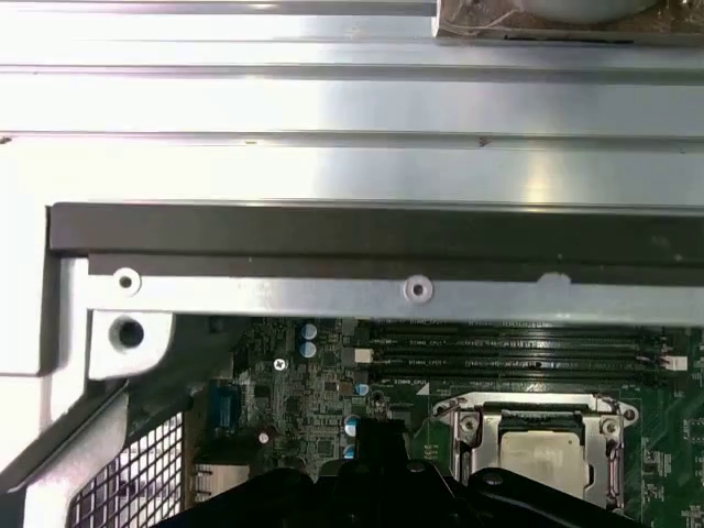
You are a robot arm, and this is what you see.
Operator: Say which is nearer to the lens: the surface at (265, 266) or the surface at (206, 441). Tell me briefly.
Robot: The surface at (265, 266), by the look of it.
Operator: Say which is nearer to the lens: the surface at (103, 415) or the surface at (617, 495). Tell me briefly.
Robot: The surface at (103, 415), by the look of it.
Operator: Say which is nearer to the lens: the surface at (81, 211) or the surface at (230, 468). Tell me briefly.
Robot: The surface at (81, 211), by the look of it.
Operator: From where this photo was taken, how far away is the cpu near (539, 454)? Tell me briefly.
Robot: Depth: 20.9 cm.
Operator: So how far is the surface at (617, 495) from the cpu near (539, 454)? Answer in a sentence.
Robot: I get 4.4 cm.
Operator: Has the surface at (398, 325) got more than 10 cm of space between it and the camera? (Y/N)
Robot: Y.
Operator: How far apart, point to point, are the surface at (265, 266) and the surface at (103, 415)? Answer in a sentence.
Robot: The distance is about 5.0 cm.
